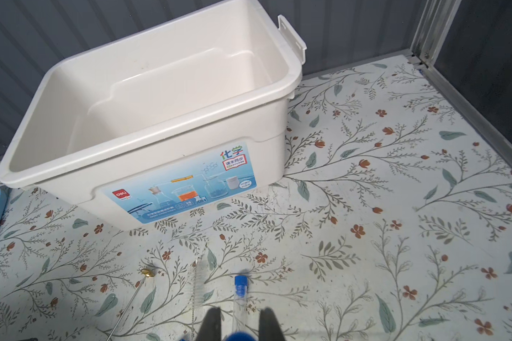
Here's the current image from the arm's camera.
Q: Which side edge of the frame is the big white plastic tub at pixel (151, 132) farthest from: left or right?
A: right
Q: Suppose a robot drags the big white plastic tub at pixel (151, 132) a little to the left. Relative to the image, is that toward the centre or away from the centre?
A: away from the centre
